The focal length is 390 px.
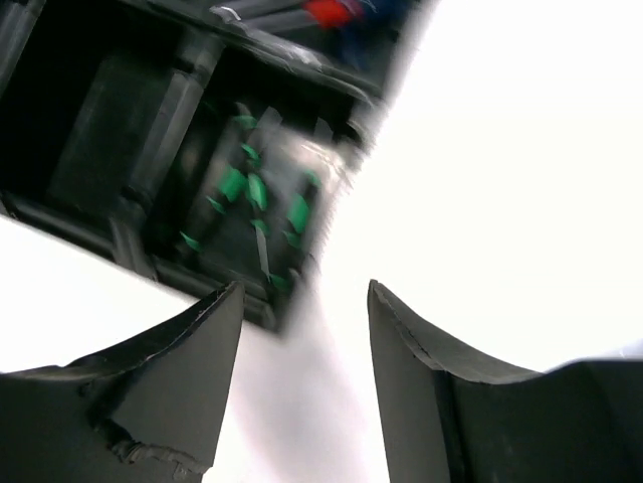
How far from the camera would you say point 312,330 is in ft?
1.048

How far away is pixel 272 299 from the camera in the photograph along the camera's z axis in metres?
0.281

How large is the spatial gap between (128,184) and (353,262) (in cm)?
17.3

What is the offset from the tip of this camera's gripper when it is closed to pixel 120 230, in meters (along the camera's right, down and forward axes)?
(-0.125, -0.027, 0.105)

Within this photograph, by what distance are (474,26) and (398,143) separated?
0.117m

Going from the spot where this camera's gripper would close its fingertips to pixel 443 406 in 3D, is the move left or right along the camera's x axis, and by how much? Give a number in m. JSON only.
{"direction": "right", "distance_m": 0.025}

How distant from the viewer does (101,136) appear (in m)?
0.327

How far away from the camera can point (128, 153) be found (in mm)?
325

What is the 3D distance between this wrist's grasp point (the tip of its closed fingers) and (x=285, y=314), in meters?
0.124

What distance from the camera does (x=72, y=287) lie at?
1.072ft

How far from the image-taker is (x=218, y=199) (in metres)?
0.320

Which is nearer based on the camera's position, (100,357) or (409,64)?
(100,357)

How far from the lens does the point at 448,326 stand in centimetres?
31.6

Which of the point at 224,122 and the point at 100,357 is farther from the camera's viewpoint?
the point at 224,122

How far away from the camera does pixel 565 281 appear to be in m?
0.314

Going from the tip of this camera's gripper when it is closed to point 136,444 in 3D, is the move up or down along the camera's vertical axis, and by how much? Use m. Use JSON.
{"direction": "down", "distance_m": 0.017}

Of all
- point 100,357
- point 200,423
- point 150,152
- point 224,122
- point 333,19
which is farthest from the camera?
point 224,122

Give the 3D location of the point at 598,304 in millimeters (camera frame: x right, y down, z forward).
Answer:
(222, 46, 313)

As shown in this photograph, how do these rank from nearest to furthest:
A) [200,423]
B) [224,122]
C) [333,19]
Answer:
[200,423]
[333,19]
[224,122]

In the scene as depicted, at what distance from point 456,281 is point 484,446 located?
27.7cm

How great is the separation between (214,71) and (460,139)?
7.75 inches

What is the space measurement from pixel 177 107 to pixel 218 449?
263 millimetres

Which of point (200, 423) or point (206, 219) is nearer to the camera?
point (200, 423)

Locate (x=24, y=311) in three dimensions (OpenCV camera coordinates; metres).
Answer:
(-0.250, 0.054, 0.327)

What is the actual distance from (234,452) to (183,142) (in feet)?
0.800

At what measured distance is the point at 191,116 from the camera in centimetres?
25.7

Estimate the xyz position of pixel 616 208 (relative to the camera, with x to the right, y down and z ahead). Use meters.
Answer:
(0.239, -0.031, 0.315)
